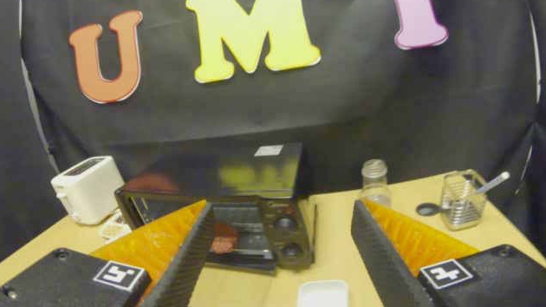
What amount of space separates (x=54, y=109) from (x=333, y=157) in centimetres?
104.1

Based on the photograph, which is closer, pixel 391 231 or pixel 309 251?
pixel 391 231

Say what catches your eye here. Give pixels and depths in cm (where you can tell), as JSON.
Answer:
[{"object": "oven", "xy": [241, 205]}, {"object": "food", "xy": [222, 242], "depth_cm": 50.4}]

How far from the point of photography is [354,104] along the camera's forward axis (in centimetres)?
70.6

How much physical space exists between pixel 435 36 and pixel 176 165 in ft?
2.439

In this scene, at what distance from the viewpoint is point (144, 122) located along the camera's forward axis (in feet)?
2.638

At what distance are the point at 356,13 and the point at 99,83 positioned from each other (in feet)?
2.746

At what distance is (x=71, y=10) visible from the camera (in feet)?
2.196

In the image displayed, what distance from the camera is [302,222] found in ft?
1.296

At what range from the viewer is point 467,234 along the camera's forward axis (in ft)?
1.348

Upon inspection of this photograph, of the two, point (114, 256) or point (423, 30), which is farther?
point (423, 30)

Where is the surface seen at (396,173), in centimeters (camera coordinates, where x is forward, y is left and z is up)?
(77.0, -36.2, -8.2)

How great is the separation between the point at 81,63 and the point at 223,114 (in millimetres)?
562

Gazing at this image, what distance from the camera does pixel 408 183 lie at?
0.655m

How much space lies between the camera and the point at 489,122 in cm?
67.0

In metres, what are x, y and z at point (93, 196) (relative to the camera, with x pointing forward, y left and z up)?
(0.653, 0.492, -0.163)

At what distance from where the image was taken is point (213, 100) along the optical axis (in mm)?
761

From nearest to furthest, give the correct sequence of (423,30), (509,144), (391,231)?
(391,231) < (423,30) < (509,144)
